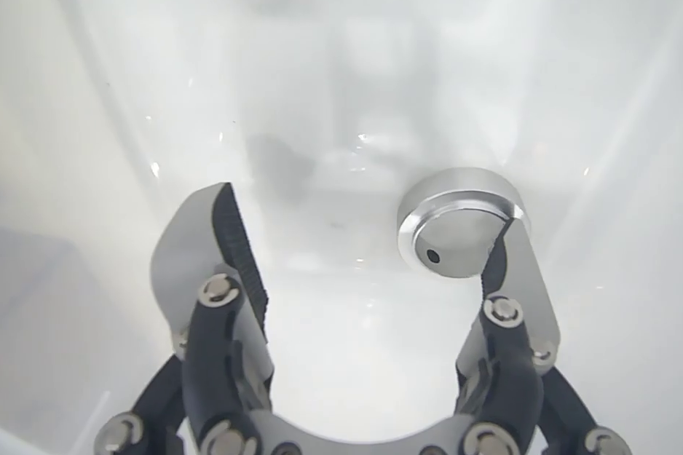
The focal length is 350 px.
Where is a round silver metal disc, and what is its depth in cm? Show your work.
Pixel: (452, 217)
Endpoints: (411, 264), (501, 176)
Apparent size = √((501 − 411)² + (264 − 176)²) = 126 px
Real size ≈ 4.8 cm
Depth = focal length × real size / apparent size = 350 × 4.8 / 126 = 13.3 cm
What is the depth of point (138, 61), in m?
0.112
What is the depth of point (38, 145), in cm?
13.9
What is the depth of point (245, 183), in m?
0.141
